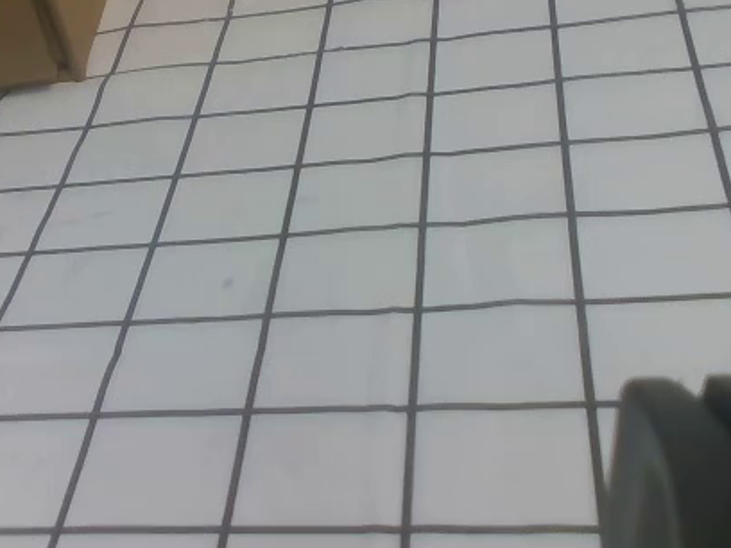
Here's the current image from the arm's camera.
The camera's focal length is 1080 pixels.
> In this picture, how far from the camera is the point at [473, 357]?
31.4 cm.
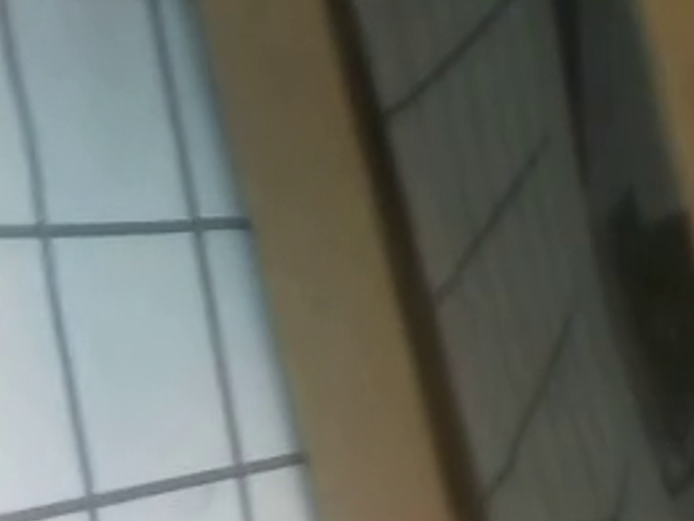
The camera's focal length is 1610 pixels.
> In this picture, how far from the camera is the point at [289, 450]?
32.5 cm.
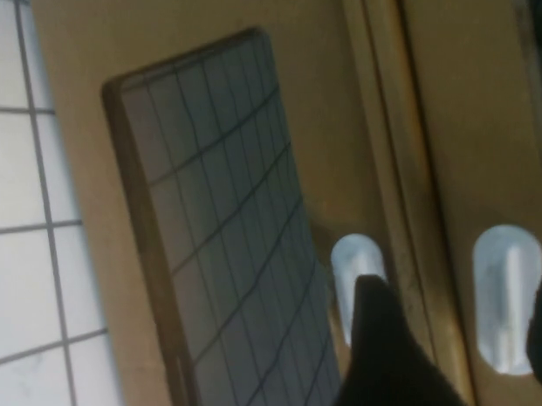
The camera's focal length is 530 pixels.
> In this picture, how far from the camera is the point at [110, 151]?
20.8 cm.
